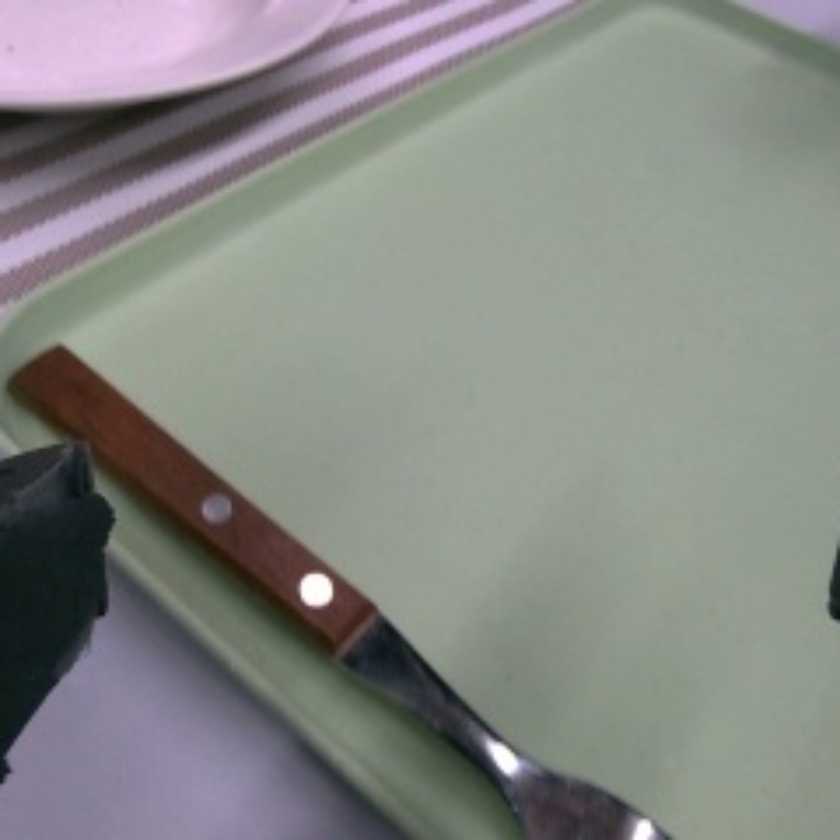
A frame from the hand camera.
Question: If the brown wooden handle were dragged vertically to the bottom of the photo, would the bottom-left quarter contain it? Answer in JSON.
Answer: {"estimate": "yes"}

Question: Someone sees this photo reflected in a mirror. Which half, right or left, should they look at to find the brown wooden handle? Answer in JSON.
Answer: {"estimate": "right"}

